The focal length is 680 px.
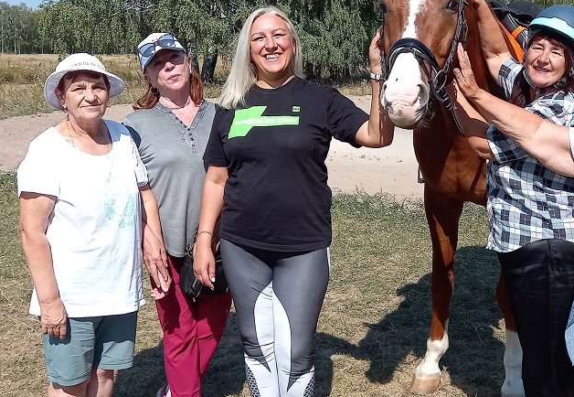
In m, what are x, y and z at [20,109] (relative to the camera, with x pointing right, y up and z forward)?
(-6.63, 2.23, 18.18)

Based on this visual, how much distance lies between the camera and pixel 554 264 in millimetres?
2518

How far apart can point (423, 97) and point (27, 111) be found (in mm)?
17022

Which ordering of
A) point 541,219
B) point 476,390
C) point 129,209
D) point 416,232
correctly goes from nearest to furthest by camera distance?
point 541,219 → point 129,209 → point 476,390 → point 416,232

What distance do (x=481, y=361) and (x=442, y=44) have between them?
2.31 m

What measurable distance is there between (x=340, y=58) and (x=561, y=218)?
2081cm

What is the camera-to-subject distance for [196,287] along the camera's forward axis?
330 cm

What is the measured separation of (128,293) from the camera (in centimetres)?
298

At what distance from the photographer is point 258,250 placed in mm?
2924

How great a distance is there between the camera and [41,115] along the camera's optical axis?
16756 mm

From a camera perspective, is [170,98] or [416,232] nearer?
[170,98]

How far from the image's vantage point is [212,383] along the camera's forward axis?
421 centimetres

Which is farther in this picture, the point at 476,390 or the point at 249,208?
the point at 476,390

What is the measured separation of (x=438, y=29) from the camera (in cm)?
279

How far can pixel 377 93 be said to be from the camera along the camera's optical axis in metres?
2.70

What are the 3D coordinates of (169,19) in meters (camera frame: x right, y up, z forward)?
(-3.50, 5.43, 21.43)

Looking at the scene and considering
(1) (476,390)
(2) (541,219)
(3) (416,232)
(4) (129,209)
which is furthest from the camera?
(3) (416,232)

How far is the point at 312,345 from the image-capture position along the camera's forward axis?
298 cm

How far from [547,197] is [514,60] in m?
0.76

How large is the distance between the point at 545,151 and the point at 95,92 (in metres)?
1.79

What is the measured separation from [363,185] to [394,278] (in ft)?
12.4

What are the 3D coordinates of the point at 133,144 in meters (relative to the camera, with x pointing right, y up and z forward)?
(-0.67, 0.24, 3.15)
